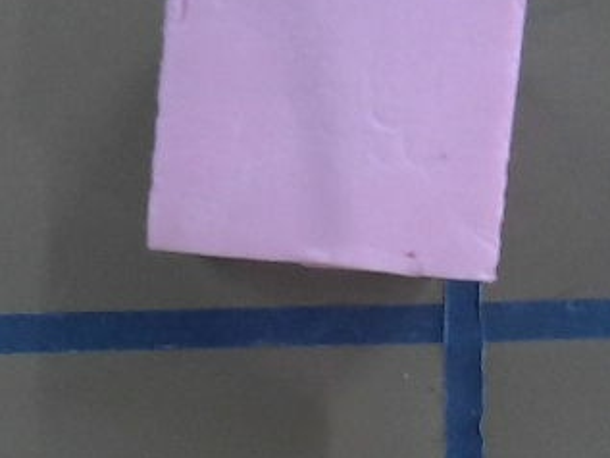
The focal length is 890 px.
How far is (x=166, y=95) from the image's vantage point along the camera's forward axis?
15.7 cm

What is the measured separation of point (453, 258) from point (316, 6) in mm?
50

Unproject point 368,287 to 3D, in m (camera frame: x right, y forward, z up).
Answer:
(0.015, 0.217, -0.014)

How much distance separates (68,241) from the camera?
21.5cm

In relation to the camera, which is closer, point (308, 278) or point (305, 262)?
point (305, 262)

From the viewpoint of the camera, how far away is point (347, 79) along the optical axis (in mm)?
158

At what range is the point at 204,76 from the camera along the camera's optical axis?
0.16 meters

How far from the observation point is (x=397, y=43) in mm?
159

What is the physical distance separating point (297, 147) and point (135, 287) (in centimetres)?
7.6

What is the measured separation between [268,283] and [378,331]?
29 mm

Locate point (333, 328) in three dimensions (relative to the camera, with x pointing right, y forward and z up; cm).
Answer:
(0.7, 21.7, -2.4)

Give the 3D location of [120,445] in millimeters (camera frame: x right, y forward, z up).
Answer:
(-45, 214, -53)

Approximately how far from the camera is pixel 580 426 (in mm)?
218

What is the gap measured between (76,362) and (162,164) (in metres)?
0.08

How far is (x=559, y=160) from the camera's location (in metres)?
0.22

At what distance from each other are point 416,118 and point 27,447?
126mm

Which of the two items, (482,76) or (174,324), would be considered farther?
(174,324)

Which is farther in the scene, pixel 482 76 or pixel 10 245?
pixel 10 245

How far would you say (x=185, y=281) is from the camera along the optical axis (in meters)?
0.22

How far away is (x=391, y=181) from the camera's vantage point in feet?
0.52

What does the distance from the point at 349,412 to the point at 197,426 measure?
37 millimetres
